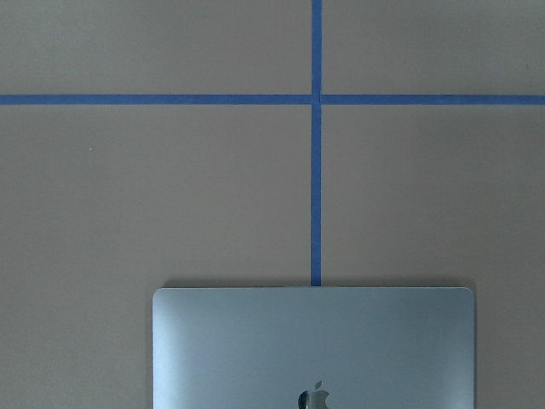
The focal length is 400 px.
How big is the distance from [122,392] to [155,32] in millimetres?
351

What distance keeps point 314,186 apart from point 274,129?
0.067 metres

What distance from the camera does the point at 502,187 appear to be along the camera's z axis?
0.381 m

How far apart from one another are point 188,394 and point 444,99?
37.3cm

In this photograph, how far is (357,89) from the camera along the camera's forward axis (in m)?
0.383

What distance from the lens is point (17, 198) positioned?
38.5 cm

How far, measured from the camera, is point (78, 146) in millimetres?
385

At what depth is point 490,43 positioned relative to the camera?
382 millimetres

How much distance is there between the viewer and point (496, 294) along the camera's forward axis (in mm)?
381

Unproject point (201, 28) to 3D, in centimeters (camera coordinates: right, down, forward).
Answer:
(-6.9, -17.3, 38.5)

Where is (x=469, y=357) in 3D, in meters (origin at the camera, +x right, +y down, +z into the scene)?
(0.185, 0.141, 0.371)

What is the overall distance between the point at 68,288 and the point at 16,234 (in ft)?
0.240

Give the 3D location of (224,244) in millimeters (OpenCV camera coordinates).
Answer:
(-47, 36, 384)

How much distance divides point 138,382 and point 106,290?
94mm

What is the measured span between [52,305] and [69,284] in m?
0.027

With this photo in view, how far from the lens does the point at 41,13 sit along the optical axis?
0.386 metres

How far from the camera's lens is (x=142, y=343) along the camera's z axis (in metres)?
0.383

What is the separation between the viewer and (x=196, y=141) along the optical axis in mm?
385
